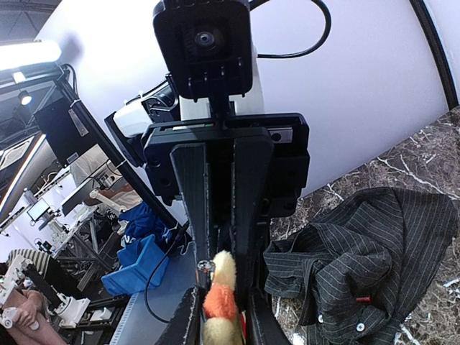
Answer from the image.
Suppose a half-photo thumbnail must exclude the part of the garment near 376,248. Which half, right or left, should it show?
a: left
b: right
Answer:
a
Viewed in portrait after a clockwise quarter-turn, does the garment near 376,248 lie toward the top or bottom?
a: bottom
b: top
Answer:
a
